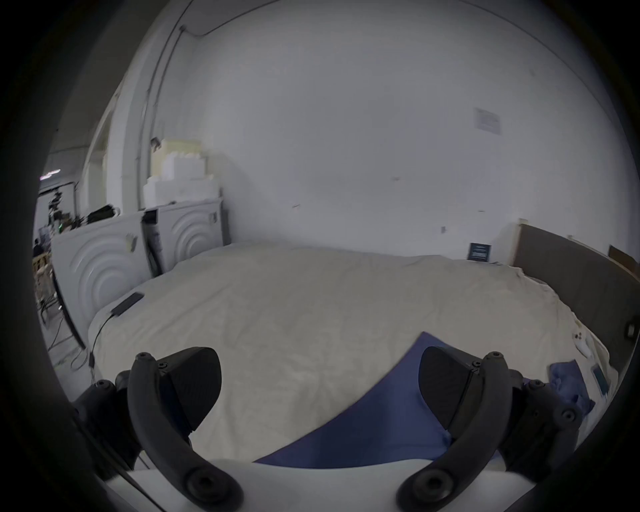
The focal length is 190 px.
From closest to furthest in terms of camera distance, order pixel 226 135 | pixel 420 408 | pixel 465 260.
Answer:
pixel 420 408 < pixel 465 260 < pixel 226 135

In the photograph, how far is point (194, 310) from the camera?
1.694 ft

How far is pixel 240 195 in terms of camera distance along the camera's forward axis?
136.6 cm

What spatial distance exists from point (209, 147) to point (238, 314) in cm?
158.9

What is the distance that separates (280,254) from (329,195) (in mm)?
493

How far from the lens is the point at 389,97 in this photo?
2.809 ft

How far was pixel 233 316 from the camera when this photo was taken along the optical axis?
1.668 ft

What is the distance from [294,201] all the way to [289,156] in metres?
0.321

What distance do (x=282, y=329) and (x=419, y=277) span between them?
63.3 centimetres

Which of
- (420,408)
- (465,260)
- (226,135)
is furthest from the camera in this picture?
(226,135)

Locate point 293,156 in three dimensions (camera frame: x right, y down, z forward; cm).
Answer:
(-18.4, -68.3, 115.9)

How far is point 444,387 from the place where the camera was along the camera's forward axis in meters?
0.057

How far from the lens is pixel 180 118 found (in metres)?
1.303

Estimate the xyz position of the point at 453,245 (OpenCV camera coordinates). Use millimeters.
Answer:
(862, -73, 1035)

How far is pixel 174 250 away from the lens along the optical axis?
925mm

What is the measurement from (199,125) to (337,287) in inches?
75.73

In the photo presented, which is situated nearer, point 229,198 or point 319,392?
point 319,392

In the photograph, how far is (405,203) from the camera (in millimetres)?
1058

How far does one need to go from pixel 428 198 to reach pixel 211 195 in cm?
152.0

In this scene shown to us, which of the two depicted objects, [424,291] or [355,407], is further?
[424,291]

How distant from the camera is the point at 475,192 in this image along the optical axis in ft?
2.913

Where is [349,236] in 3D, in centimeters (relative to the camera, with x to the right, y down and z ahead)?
(18.9, -13.1, 122.4)

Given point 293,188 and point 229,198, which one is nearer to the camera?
point 293,188
